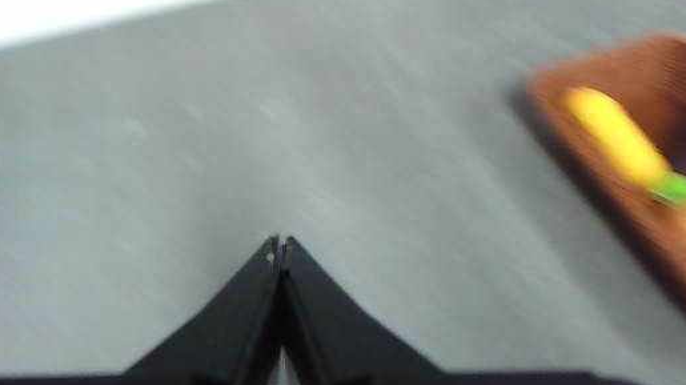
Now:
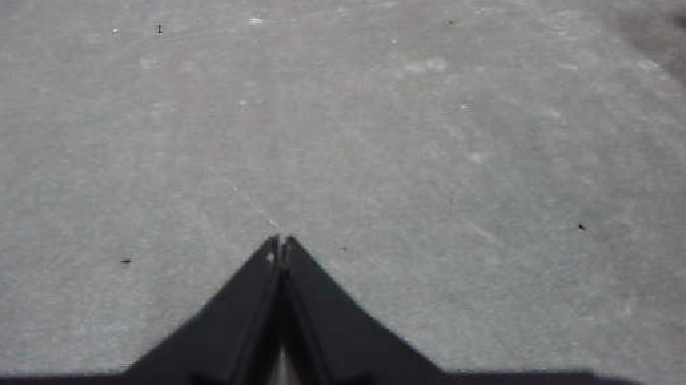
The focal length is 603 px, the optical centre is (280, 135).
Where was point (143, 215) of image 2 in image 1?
out of view
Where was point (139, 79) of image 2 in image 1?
[113, 260]
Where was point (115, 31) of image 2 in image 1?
[79, 201]
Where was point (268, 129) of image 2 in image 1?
hidden
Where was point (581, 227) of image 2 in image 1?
hidden
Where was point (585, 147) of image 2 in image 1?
[421, 273]
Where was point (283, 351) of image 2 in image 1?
on the gripper
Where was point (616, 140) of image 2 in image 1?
[441, 262]
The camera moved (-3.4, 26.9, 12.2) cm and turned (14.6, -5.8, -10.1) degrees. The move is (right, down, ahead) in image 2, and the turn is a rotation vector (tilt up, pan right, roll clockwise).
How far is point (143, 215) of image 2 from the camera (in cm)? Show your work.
Same point in image 1: out of view, so can't triangulate
Estimated depth ≈ 29.9 cm
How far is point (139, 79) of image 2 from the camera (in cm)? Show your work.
Same point in image 1: (113, 260)
Lens distortion: small
Without the rotation = (113, 260) rotated by (-14.6, 5.8, 10.1) degrees = (132, 398)
Parallax in y = 398 - 79 = 319 px
Pixels from centre = 398 - 135 = 263 px
Depth = (focal length · move down - pixels from centre · move ahead) / parallax = (603 · 26.9 - 263 · 12.2) / 319 = (16220.7 - 3208.6) / 319 = 13012.1 / 319 = 40.8 cm
